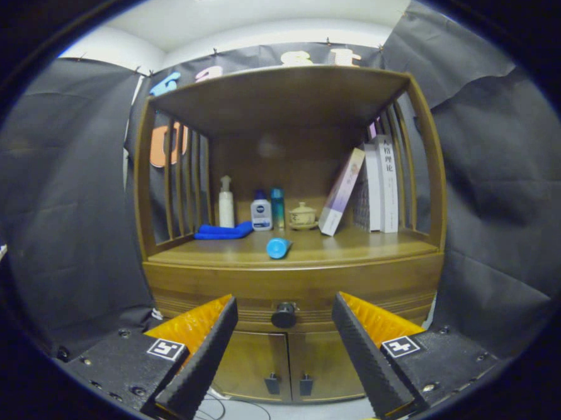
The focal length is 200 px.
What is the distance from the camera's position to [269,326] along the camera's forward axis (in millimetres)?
281

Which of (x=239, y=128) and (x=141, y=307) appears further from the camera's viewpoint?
(x=141, y=307)

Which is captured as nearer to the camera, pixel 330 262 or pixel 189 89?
pixel 330 262

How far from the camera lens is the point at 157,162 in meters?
0.95

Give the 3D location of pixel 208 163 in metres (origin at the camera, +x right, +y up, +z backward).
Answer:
(-0.239, 0.178, -0.630)

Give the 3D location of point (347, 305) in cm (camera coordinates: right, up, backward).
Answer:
(4.5, -7.3, -11.6)

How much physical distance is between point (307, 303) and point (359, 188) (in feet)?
1.24

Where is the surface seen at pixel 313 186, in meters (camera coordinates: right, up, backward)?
(0.102, 0.083, -0.612)

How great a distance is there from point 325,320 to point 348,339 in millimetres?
217

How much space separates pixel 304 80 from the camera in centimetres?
32.0

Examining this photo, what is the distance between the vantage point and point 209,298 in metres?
0.29

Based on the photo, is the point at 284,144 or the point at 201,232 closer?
the point at 201,232

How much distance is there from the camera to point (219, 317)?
10.4cm

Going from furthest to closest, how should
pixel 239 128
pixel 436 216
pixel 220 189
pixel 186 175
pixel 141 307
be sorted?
pixel 141 307 → pixel 220 189 → pixel 239 128 → pixel 186 175 → pixel 436 216

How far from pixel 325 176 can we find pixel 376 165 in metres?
0.20

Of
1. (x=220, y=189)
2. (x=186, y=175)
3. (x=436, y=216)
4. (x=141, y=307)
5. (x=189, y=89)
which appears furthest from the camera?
(x=141, y=307)

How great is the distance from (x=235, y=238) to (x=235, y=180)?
0.804ft

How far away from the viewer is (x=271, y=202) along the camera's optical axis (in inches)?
23.88

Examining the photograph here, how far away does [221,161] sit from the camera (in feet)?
2.10

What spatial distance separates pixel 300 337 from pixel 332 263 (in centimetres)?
16.4

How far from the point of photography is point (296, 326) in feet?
0.90

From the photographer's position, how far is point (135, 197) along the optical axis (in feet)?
1.03

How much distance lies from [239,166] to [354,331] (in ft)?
2.04
